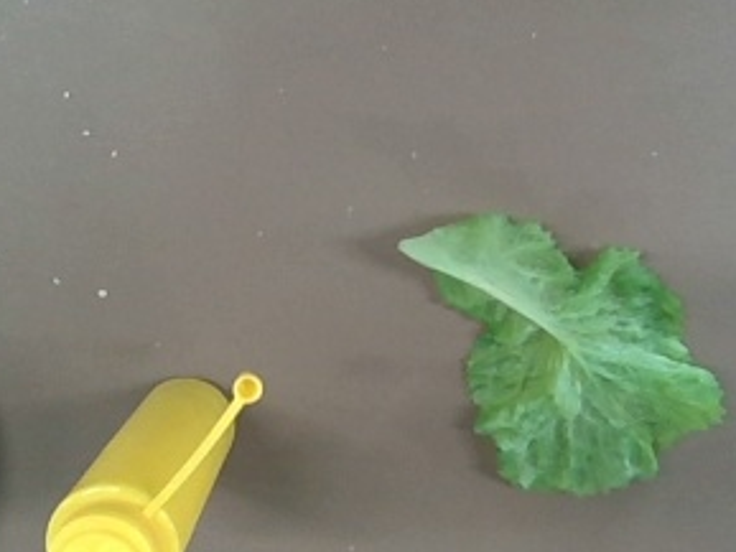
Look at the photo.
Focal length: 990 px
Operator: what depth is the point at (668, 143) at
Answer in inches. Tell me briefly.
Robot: From where the picture was taken, the point at (668, 143) is about 18.1 inches away.
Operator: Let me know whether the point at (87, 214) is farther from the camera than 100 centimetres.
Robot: no
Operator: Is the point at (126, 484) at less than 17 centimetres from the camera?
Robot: no
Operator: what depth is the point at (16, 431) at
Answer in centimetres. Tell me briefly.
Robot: The depth of the point at (16, 431) is 49.2 centimetres.
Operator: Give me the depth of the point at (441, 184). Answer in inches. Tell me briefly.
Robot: The point at (441, 184) sits 18.4 inches from the camera.
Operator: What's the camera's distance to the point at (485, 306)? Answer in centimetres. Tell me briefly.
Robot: The z-distance from the camera to the point at (485, 306) is 46.7 centimetres.
